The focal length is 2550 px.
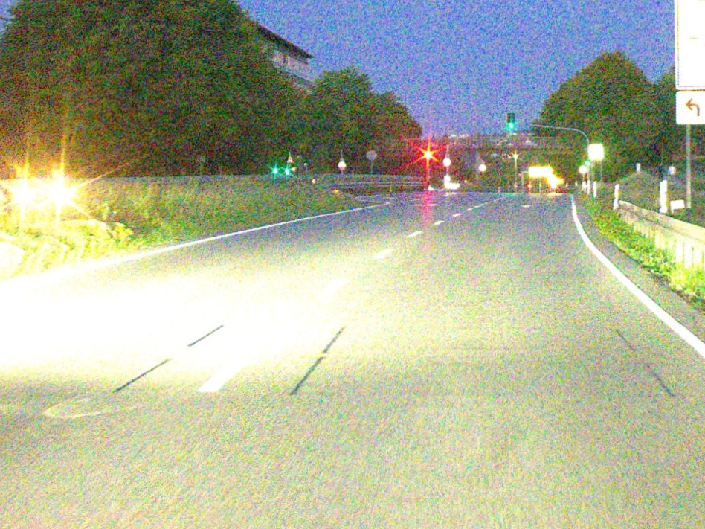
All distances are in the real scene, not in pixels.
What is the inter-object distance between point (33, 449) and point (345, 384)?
4202mm

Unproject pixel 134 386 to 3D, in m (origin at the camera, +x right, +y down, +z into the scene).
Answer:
(-1.42, 0.79, 16.71)

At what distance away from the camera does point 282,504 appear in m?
11.2

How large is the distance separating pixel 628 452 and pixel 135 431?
9.08ft

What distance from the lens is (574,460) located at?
12.9m

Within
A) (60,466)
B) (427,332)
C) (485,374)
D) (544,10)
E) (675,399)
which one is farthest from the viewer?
(544,10)

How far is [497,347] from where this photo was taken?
20.0 meters

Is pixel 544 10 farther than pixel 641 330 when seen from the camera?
Yes

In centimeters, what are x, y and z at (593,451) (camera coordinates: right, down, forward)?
(125, 97, 1323)

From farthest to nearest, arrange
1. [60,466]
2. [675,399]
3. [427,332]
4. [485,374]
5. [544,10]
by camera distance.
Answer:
1. [544,10]
2. [427,332]
3. [485,374]
4. [675,399]
5. [60,466]

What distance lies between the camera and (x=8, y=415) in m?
14.8

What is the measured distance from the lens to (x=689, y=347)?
2044 cm

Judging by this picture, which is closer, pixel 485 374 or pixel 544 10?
pixel 485 374

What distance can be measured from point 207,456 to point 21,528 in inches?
101

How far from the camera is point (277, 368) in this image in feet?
59.6

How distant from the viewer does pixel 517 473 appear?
12.3m

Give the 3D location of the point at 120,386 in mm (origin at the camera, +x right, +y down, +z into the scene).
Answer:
(-1509, 788, 16697)

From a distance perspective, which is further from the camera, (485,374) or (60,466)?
(485,374)

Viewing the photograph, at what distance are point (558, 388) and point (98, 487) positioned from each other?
18.3 ft

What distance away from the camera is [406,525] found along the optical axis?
10557mm

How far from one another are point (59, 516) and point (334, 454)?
8.41ft

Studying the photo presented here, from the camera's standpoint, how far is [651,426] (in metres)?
14.4

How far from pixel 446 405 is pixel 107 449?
3099 millimetres
